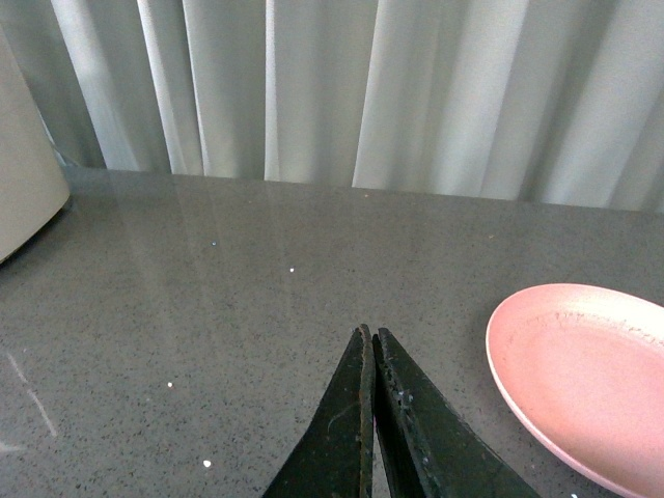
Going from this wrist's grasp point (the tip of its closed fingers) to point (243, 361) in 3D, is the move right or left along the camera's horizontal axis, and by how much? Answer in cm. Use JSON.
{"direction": "left", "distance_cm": 9.0}

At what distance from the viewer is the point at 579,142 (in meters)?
0.58

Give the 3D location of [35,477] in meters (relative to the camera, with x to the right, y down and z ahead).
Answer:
(-0.209, 0.158, 0.291)

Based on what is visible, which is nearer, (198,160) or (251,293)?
(251,293)

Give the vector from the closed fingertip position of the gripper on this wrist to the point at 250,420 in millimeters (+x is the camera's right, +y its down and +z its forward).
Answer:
(-73, 111, 227)

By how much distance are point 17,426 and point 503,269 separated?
50.5 cm

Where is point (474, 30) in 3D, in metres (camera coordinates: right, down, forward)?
(0.186, -0.291, 0.533)

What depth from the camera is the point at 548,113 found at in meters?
0.58

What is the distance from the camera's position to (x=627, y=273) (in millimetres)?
493

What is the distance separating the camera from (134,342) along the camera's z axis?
1.315 ft

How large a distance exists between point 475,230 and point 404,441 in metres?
0.55

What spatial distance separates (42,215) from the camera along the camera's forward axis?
55.1cm

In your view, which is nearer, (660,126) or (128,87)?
(660,126)

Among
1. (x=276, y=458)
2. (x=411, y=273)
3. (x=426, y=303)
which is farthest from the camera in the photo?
(x=411, y=273)

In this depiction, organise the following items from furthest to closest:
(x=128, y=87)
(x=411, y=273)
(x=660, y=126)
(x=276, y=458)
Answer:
(x=128, y=87), (x=660, y=126), (x=411, y=273), (x=276, y=458)

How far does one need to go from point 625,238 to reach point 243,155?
1.924ft

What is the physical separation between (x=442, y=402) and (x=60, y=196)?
67.3cm

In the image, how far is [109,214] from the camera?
61.9 cm

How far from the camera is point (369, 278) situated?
48.5cm

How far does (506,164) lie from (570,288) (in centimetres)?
26.0

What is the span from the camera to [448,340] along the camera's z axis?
1.317 ft

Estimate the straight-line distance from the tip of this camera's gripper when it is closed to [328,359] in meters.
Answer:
0.29

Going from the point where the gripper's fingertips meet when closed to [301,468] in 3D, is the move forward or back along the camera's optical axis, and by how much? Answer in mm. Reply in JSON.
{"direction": "back", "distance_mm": 43}

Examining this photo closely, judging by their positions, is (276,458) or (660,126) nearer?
(276,458)

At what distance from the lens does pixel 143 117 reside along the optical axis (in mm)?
690

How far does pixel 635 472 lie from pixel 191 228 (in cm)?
54.1

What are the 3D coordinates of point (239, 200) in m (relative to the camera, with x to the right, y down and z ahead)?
(-0.146, -0.086, 0.657)
